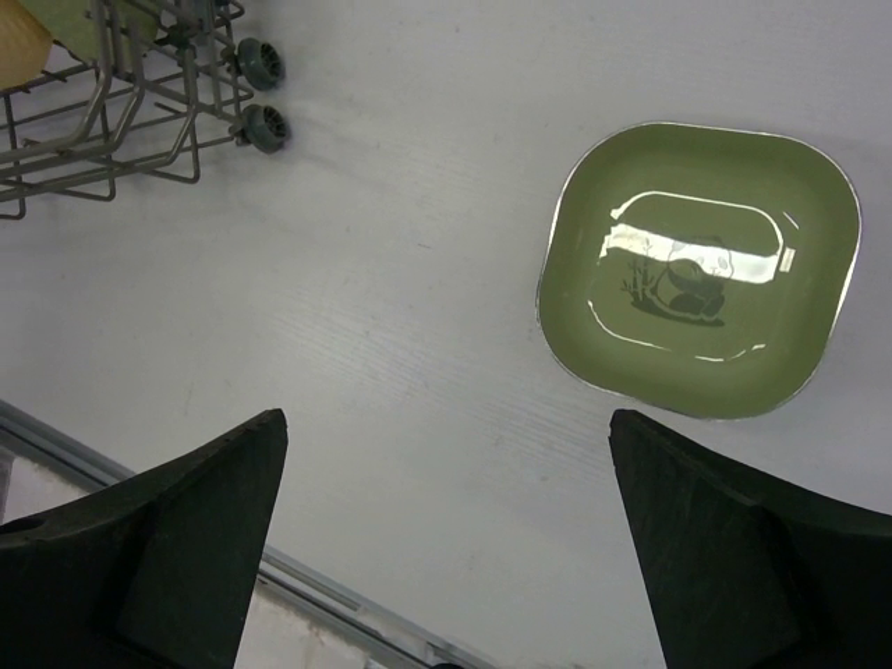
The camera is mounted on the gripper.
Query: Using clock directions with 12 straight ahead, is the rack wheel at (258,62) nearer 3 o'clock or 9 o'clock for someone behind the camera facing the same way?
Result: 9 o'clock
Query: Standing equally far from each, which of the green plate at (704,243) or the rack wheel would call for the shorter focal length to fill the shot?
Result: the green plate
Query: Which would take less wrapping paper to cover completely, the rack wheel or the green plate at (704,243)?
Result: the rack wheel
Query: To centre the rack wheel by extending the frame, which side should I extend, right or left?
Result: left
